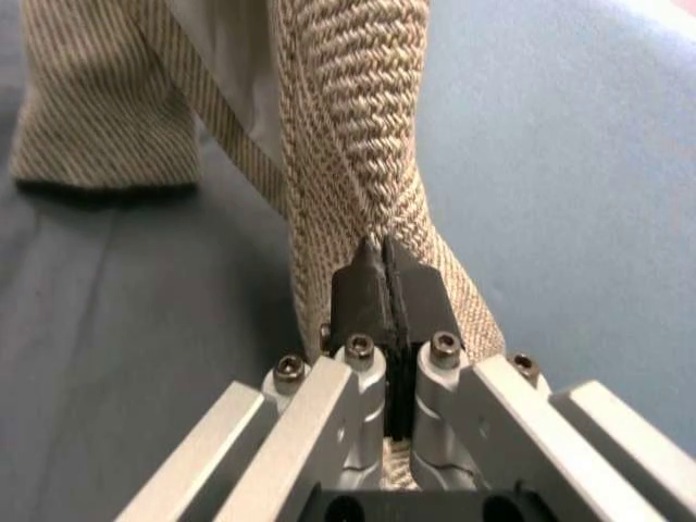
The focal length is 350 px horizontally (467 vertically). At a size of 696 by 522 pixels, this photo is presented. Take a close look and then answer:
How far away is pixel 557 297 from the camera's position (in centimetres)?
43.3

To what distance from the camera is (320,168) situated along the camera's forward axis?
0.151 metres

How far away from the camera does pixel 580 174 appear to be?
16.12 inches

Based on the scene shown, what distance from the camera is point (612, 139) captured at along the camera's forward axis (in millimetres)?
390

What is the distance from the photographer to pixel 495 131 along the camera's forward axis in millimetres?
455

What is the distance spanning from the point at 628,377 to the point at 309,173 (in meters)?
0.437

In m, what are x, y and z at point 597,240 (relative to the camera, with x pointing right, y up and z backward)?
(0.293, 0.020, -0.406)

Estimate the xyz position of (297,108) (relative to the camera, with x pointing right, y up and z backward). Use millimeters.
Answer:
(-20, 50, -152)

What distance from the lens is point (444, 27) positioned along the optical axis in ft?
1.558

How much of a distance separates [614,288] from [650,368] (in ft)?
0.240

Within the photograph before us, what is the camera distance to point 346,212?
148mm

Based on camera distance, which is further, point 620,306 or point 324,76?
point 620,306

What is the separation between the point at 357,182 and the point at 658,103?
40.7 cm

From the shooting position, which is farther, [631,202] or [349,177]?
[631,202]

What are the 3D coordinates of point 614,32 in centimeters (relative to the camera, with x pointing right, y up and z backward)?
(29.5, 19.0, -38.2)

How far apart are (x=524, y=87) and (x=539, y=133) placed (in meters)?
0.046

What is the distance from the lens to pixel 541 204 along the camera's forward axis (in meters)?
0.435

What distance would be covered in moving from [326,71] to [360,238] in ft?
0.168

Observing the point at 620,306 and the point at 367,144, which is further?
the point at 620,306

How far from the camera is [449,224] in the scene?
50.0 cm

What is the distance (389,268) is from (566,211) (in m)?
0.386
